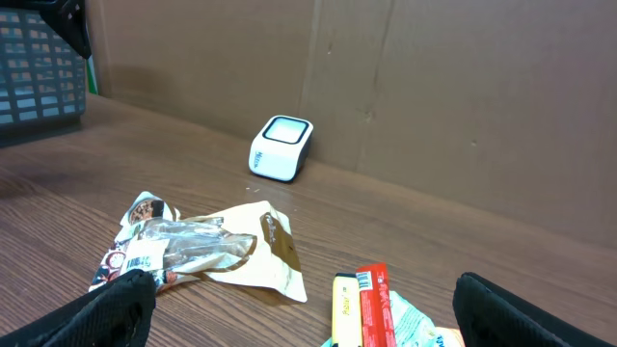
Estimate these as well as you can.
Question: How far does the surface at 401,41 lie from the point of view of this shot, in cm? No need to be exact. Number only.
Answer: 54

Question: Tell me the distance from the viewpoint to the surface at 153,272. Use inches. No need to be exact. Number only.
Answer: 12

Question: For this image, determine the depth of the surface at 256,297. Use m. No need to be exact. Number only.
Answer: 0.32

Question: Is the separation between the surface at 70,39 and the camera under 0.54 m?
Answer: Yes.

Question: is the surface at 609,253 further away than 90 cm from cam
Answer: No.

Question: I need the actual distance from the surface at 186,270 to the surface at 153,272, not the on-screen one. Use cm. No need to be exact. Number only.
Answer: 3

